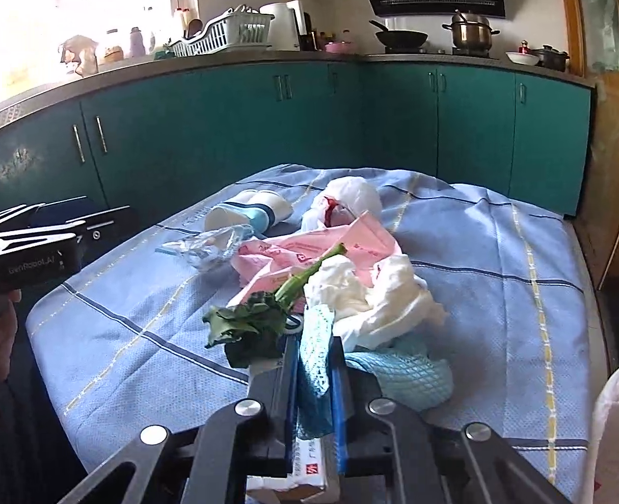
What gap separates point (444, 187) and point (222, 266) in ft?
1.128

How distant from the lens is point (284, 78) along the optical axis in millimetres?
1057

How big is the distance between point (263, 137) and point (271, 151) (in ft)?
0.227

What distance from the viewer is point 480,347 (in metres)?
0.189

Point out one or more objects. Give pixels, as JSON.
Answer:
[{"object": "light-blue mesh cloth", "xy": [402, 371]}]

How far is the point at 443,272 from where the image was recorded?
0.876ft

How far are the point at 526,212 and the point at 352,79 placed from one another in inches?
55.87

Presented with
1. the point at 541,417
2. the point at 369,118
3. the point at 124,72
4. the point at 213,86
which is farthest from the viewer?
the point at 369,118

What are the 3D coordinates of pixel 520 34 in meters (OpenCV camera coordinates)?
(1.282, -1.366, 1.246)

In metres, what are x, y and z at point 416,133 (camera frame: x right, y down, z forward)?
(0.582, -0.654, 1.570)

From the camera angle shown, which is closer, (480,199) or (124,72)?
(480,199)

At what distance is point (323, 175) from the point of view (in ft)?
1.620

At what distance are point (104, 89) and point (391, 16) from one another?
6.378 feet

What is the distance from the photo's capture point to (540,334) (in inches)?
7.24

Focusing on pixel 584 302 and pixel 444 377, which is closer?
pixel 444 377

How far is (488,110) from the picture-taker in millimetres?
1281

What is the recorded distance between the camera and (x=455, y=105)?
4.488 feet

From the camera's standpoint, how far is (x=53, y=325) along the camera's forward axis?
255 mm
